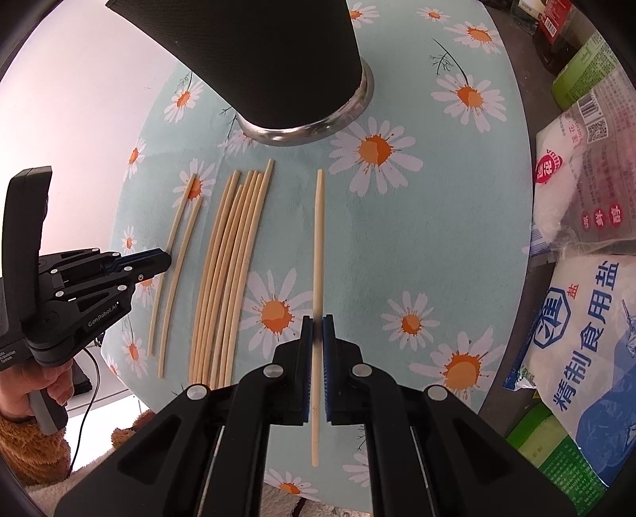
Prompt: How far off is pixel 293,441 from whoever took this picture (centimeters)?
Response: Approx. 16.3 centimeters.

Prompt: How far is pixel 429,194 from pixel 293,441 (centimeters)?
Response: Approx. 21.2 centimeters.

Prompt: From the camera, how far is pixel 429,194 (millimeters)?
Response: Approx. 139 millimeters.

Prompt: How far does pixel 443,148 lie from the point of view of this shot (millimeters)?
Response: Approx. 135 millimeters.

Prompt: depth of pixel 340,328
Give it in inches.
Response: Approx. 6.1 inches.

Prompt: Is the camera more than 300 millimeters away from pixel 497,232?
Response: No.

